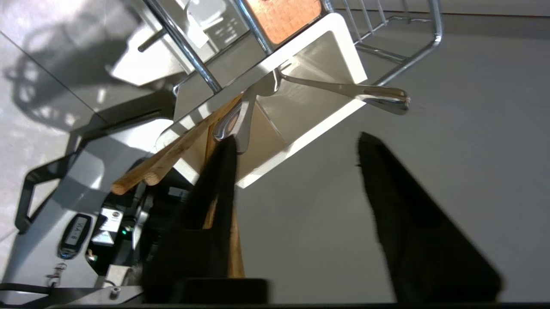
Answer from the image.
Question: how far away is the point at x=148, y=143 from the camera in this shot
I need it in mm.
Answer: 546mm or so.

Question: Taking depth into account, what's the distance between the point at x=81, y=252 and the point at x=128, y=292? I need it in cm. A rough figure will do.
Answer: 8cm

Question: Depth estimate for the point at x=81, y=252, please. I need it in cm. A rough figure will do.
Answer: About 36cm.

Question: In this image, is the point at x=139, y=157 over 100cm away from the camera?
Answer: no

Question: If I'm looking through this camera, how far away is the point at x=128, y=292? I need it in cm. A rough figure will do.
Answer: Roughly 35cm.

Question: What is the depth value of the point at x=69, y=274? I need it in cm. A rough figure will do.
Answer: 34cm from the camera.

